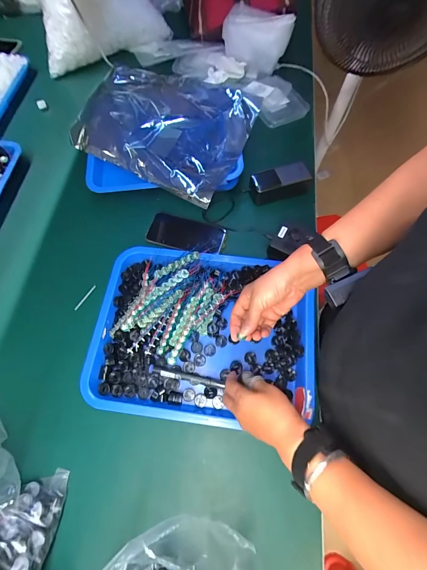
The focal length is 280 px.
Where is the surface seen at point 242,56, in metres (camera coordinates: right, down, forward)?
(0.075, -0.578, 0.720)

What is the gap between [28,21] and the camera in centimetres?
84.0

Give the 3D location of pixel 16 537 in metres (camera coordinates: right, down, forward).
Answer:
(-0.256, 0.328, 0.369)

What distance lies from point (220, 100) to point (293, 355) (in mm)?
532

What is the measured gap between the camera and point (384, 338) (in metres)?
0.24

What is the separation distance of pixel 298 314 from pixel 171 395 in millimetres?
262

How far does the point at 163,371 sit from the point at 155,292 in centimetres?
13.7

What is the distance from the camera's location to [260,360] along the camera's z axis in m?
0.51

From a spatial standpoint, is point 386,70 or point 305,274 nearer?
point 305,274

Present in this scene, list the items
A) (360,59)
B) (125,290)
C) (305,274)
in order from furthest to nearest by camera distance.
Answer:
1. (360,59)
2. (125,290)
3. (305,274)

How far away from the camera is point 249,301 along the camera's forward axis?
0.45 metres

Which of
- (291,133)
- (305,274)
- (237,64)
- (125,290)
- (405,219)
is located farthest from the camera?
(291,133)

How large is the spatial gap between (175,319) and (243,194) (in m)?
0.33

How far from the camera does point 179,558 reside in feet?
1.13

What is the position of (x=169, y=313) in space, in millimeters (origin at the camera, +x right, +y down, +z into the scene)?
(-79, 50, 510)

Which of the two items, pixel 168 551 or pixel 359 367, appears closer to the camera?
pixel 359 367

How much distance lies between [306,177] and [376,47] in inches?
13.65

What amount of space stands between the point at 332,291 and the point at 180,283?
0.26 meters

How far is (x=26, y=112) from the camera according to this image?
70.7 centimetres

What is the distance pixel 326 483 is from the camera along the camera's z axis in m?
0.29

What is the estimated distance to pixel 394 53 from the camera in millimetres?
667

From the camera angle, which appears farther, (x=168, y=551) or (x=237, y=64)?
(x=237, y=64)

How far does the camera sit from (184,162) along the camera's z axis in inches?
23.08
